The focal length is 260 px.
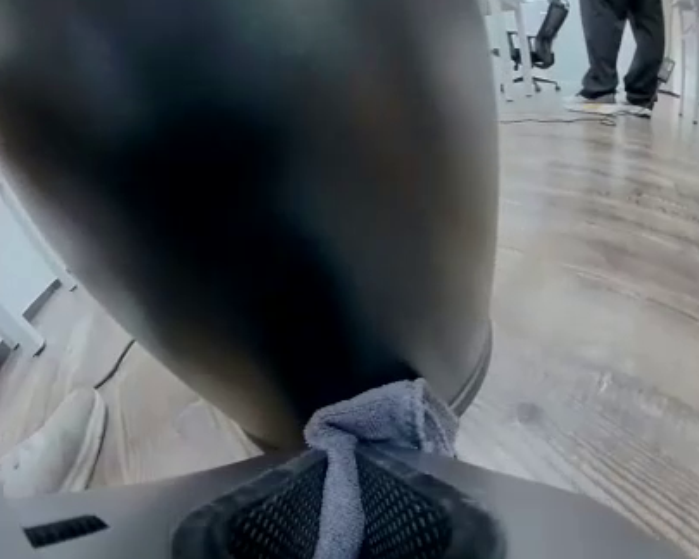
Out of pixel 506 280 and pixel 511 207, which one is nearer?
pixel 506 280

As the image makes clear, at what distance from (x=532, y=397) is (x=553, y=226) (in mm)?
215

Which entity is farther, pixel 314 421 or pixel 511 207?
pixel 511 207

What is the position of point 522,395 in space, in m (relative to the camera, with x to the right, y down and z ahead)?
(0.102, 0.066, 0.128)

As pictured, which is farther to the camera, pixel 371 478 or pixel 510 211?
pixel 510 211

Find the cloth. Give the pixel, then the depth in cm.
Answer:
[354, 499], 8.4 cm

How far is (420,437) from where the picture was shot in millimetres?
96

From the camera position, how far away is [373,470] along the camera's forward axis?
8.2 cm

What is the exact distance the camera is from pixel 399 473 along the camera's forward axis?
71 millimetres

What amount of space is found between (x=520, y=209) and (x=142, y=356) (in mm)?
523

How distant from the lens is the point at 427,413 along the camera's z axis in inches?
3.92

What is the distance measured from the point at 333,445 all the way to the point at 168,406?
0.204 meters

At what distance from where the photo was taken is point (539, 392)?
125 millimetres

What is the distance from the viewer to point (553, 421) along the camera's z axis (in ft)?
0.358

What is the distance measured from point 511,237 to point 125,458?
443 millimetres

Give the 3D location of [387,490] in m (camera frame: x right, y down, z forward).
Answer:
(0.014, 0.072, 0.072)

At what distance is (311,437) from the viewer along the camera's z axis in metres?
0.097

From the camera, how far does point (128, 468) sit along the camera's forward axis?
0.492ft

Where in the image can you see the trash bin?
(228,137)
